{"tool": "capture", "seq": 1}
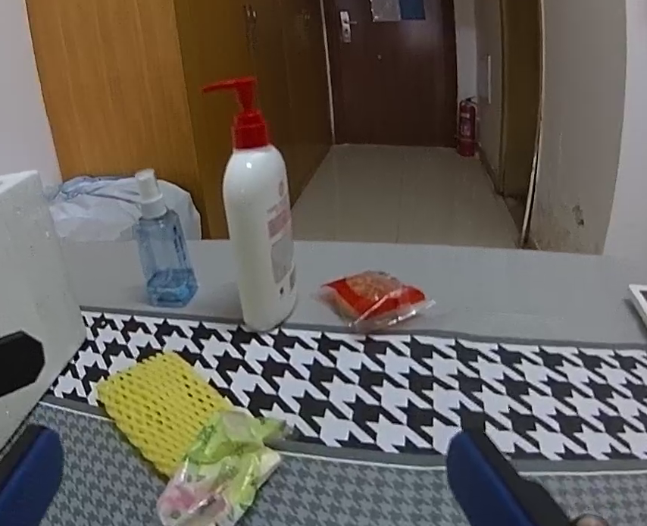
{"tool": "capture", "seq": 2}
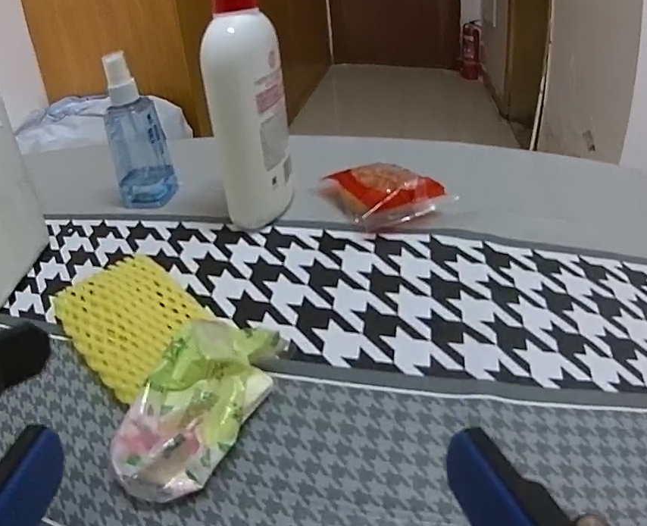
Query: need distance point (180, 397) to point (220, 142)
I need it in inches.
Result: 6.8
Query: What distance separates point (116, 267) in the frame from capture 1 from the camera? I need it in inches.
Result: 19.5
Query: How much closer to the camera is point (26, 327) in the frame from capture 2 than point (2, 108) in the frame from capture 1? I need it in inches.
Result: 42.6
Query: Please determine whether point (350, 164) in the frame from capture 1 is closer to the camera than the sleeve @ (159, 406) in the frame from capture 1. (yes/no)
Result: no
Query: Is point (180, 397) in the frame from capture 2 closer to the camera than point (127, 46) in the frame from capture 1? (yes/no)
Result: yes
